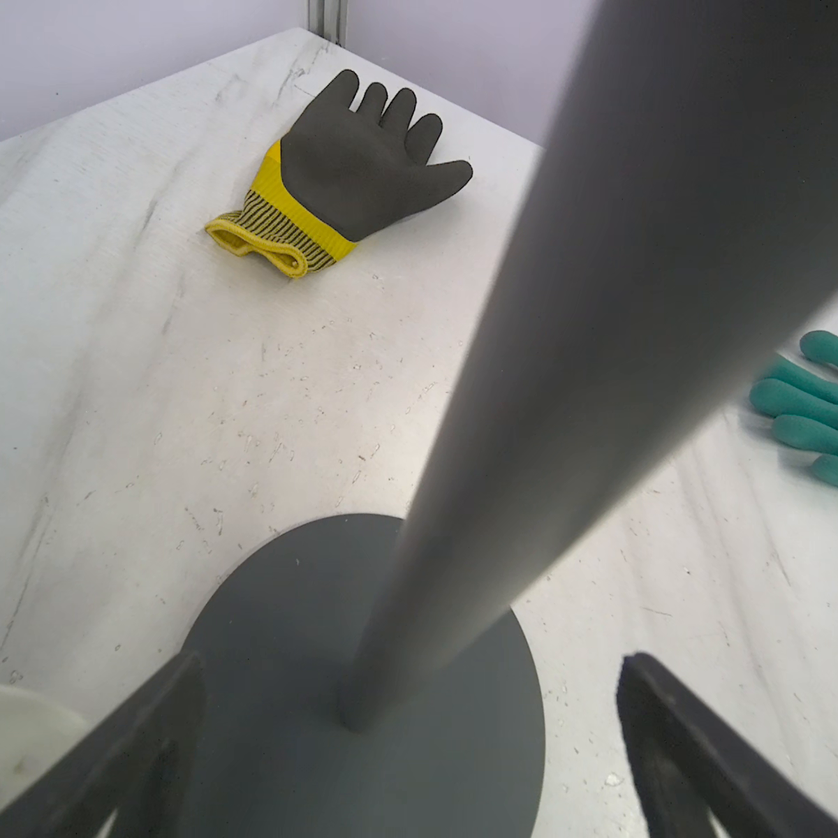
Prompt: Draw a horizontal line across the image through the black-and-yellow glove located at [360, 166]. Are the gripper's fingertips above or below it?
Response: Below

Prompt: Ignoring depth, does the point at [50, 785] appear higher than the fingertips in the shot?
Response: No

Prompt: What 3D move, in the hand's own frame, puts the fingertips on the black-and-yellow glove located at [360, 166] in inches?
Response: Left: 1.6 inches / up: 3.3 inches / forward: 11.6 inches

